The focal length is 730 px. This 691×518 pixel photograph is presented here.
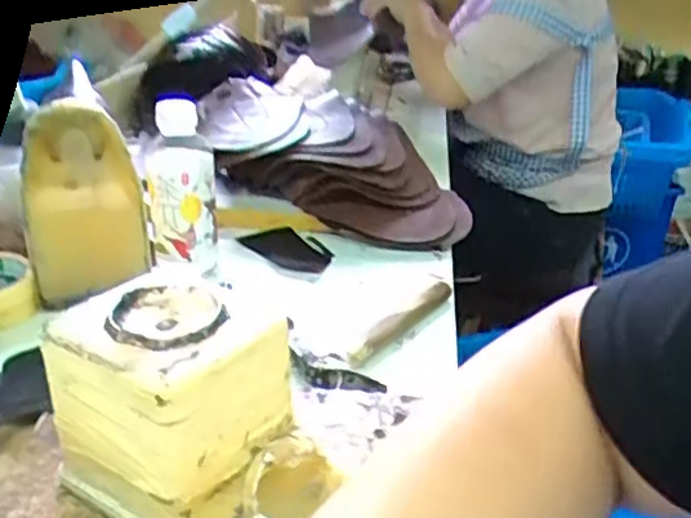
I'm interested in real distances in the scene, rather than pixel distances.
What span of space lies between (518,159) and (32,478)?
1.078 meters

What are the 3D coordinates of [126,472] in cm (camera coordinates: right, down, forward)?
(-12.7, 12.4, 42.5)

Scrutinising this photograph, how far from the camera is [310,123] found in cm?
98.0

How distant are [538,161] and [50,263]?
0.917 meters

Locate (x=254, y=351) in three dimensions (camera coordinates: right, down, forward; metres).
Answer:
(-0.052, 0.053, 0.416)

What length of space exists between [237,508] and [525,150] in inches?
42.18

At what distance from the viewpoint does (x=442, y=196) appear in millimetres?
932

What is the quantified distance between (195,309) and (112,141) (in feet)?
1.004

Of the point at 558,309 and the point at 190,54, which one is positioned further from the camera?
the point at 190,54

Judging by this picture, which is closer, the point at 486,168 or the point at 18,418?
the point at 18,418

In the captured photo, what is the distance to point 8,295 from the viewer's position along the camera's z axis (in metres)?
0.693

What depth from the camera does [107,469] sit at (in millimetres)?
437

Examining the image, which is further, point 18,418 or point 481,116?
point 481,116

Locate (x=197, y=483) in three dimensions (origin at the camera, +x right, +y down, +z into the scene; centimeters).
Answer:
(-8.2, 12.5, 40.6)

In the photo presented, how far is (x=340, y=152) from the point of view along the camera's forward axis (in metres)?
0.908

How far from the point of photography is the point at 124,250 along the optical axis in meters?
0.737

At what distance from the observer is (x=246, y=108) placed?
0.995m

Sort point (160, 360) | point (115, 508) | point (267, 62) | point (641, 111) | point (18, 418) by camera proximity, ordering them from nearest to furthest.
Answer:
point (160, 360) → point (115, 508) → point (18, 418) → point (267, 62) → point (641, 111)

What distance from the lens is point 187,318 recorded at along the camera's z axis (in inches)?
17.09

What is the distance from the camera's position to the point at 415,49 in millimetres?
1370

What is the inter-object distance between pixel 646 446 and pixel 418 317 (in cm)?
44.7

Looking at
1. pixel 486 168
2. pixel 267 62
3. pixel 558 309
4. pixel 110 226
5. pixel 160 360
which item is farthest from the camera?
pixel 267 62

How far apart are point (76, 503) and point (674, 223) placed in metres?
1.897
